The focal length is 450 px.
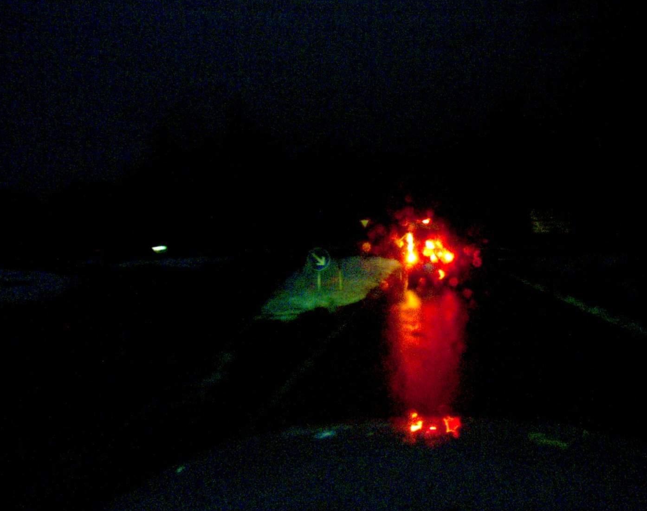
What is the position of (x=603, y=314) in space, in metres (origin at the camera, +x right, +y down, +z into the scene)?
(5.63, 1.21, 8.29)

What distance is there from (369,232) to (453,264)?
59.8ft

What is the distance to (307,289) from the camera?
12484 mm

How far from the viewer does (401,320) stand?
871 centimetres

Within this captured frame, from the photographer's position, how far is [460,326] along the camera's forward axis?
7.86 metres

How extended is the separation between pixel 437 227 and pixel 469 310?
61.0 feet

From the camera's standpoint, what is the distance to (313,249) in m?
12.3

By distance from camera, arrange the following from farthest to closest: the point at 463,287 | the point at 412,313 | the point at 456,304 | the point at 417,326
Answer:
the point at 463,287 > the point at 456,304 > the point at 412,313 > the point at 417,326

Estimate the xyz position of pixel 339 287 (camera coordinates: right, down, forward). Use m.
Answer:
(0.46, 0.90, 13.14)

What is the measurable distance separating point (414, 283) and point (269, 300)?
227 inches

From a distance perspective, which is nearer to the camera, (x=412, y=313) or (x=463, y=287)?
(x=412, y=313)

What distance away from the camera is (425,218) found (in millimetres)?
27523

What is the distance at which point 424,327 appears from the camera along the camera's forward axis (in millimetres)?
7885

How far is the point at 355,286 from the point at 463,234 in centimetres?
5747

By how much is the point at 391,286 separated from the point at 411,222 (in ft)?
42.7

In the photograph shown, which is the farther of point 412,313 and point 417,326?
point 412,313

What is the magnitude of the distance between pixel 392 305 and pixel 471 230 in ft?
198

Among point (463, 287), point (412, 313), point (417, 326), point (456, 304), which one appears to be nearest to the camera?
point (417, 326)

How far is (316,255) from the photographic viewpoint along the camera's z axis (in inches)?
483

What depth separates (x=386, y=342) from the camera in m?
6.97

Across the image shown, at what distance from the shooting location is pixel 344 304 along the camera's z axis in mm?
11593

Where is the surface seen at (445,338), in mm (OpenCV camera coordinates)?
(1910, 1310, 6987)
